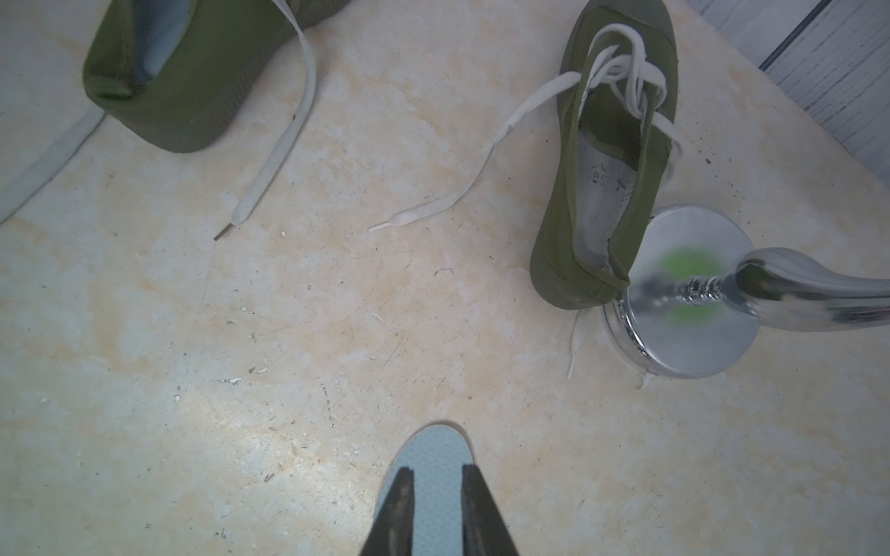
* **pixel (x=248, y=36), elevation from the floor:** 3.7 cm
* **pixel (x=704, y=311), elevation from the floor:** 2.5 cm
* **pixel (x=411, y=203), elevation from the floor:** 0.0 cm
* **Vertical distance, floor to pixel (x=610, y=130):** 4.7 cm
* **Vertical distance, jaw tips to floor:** 16.9 cm
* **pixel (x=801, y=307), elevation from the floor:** 10.5 cm
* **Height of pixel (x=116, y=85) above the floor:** 5.2 cm
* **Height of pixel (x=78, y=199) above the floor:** 0.0 cm
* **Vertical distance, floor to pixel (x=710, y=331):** 2.5 cm
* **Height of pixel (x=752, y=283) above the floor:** 8.2 cm
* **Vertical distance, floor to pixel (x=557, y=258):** 4.6 cm
